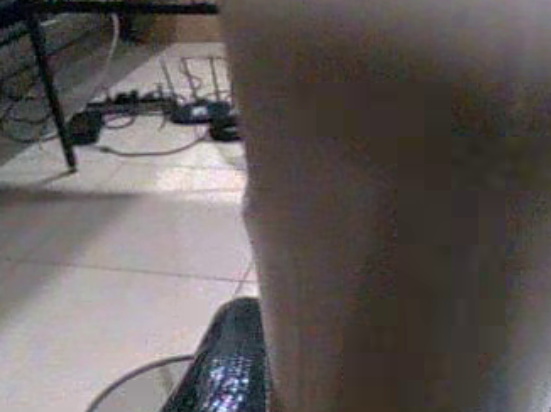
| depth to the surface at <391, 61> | 4.6 cm. |
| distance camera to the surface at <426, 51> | 4.5 cm. |
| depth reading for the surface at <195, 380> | 7.6 cm. |
